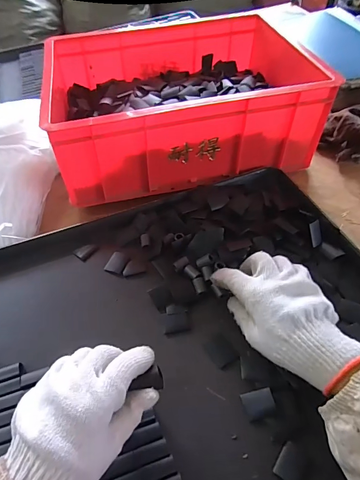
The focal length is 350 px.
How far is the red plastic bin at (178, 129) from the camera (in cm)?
59.2
